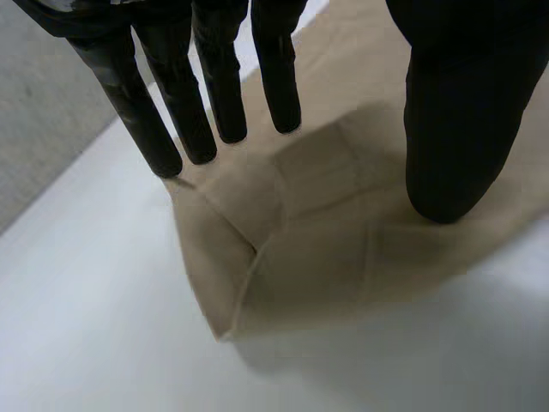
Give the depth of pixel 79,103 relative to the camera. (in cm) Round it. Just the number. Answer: 49
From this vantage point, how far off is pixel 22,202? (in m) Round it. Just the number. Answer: 0.48
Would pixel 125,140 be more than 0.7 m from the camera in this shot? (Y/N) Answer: N.
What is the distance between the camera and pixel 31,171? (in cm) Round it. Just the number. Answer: 48
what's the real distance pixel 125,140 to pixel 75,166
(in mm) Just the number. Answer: 105
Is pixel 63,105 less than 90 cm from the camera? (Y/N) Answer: Y.
